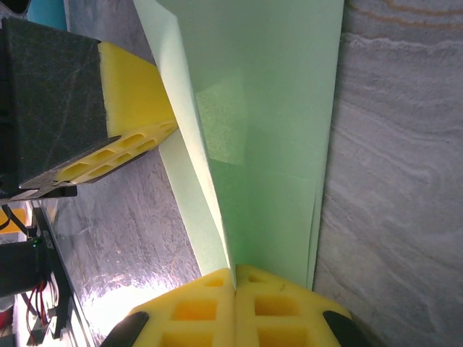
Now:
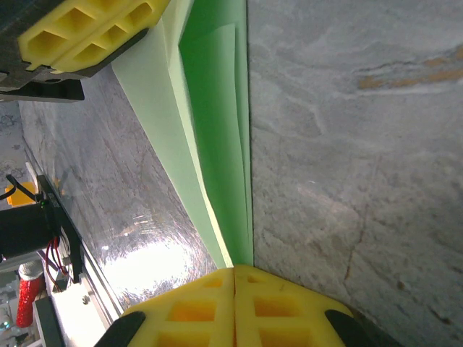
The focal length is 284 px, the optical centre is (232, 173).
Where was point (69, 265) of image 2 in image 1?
[53, 318]
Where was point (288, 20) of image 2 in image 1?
[403, 199]
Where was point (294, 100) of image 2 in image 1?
[400, 281]
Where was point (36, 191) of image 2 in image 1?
[28, 223]
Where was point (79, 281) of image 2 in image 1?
[60, 337]
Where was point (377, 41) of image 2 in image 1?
out of view
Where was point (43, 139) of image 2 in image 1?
hidden
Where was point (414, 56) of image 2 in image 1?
out of view
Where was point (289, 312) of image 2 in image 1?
on the gripper
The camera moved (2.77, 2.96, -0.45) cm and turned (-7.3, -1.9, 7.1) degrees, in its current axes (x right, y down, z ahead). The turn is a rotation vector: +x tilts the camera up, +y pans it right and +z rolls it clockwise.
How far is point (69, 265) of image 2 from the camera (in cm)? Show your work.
Same point in image 1: (53, 318)
Lens distortion: small
Without the rotation = (53, 318) rotated by (7.3, 1.9, -7.1) degrees = (91, 291)
Disparity in y = 291 − 265 = 26 px
Pixels from centre = 291 − 173 = 118 px
Depth = (focal length × move down − pixels from centre × move ahead) ÷ disparity = (284 × 2.96 − 118 × (-0.45)) ÷ 26 = (840.64 − (-53.1)) ÷ 26 = 893.74 ÷ 26 = 34.4 cm
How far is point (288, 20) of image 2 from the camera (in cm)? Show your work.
Same point in image 1: (403, 199)
Lens distortion: small
Without the rotation = (403, 199) rotated by (7.3, 1.9, -7.1) degrees = (416, 141)
Disparity in x = 416 − 288 = 128 px
Pixels from centre = 416 − 232 = 184 px
Depth = (focal length × move right − pixels from centre × move ahead) ÷ disparity = (284 × 2.77 − 184 × (-0.45)) ÷ 128 = (786.68 − (-82.8)) ÷ 128 = 869.48 ÷ 128 = 6.8 cm
